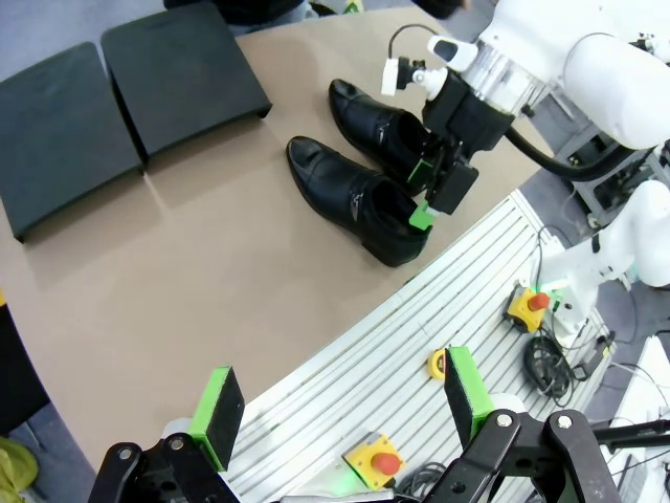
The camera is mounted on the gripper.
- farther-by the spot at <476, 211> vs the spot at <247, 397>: 0.25 m
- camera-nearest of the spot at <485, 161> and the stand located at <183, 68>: The stand located at <183, 68>
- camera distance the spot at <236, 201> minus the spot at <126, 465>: 0.48 m
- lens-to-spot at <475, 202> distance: 0.73 m
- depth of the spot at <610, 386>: 1.87 m
